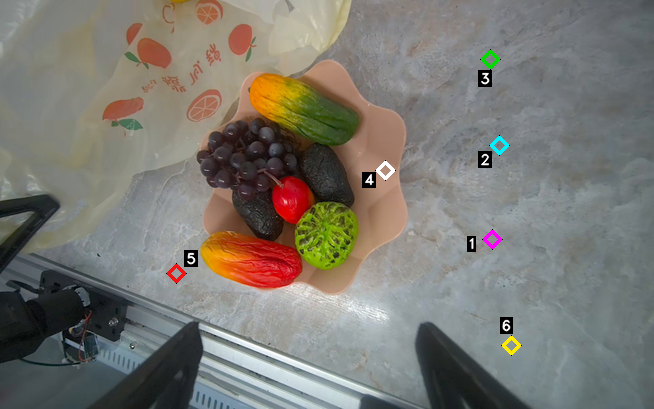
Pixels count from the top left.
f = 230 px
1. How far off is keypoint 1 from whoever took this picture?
About 0.282 m.
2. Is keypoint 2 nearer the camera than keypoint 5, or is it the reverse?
Keypoint 2.
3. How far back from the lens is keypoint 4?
About 0.270 m.
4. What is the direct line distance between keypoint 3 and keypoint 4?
About 0.186 m.
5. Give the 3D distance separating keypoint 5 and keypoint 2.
About 0.496 m.
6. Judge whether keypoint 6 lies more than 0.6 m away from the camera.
No.
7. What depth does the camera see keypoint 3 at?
About 0.281 m.
